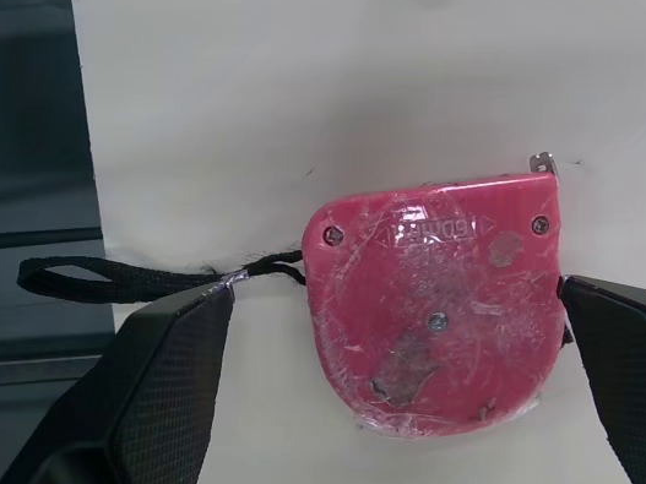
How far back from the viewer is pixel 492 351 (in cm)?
9.8

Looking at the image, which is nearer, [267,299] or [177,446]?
[177,446]

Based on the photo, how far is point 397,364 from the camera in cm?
9.8

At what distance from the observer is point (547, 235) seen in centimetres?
9.8

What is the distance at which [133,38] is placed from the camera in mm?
120

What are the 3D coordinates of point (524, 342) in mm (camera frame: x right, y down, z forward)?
(42, 21, 99)

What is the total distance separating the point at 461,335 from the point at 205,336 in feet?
0.165

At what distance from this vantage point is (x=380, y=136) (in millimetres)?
118

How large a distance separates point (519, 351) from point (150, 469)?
0.074 m

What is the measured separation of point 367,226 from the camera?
0.100 m

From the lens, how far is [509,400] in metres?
0.104

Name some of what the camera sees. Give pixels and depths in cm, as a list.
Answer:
- tape measure [434,304]: 9.6 cm

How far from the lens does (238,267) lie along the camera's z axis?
12.0 cm

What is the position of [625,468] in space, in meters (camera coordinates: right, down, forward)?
(0.051, 0.038, 0.076)

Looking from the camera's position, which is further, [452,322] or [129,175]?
[129,175]

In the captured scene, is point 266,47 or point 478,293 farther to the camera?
point 266,47

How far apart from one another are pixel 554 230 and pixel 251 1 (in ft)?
0.293

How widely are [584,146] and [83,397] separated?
0.384 feet
